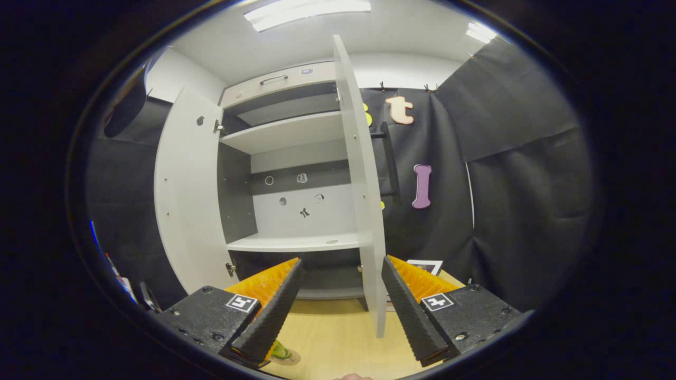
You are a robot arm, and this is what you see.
Determine whether the point at (257,276) is located at a distance greater than 7.6 cm from the camera. Yes or no? yes
The point at (257,112) — depth? 62.9 cm
The point at (446,262) is how far from the camera? 89.7 cm
how far away is the point at (446,262) from the point at (269,191) 120.0 cm
How far back from the lens is the point at (269,191)? 77.1 cm
